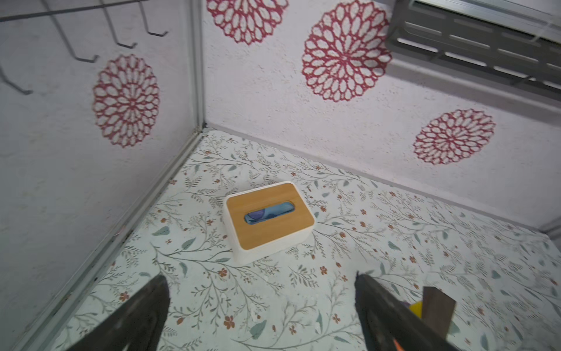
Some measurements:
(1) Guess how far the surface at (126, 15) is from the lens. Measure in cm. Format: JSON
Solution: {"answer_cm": 33.2}
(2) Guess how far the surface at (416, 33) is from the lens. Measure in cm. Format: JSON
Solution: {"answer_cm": 35.4}
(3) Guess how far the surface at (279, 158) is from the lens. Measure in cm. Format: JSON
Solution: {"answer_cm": 61.2}
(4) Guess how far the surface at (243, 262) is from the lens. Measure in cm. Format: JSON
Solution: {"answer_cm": 38.4}
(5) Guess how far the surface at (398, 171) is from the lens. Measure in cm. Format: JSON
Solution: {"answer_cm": 65.2}
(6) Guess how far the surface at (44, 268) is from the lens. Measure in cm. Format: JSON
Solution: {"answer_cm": 31.7}
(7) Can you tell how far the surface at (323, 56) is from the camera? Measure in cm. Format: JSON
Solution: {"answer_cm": 49.3}
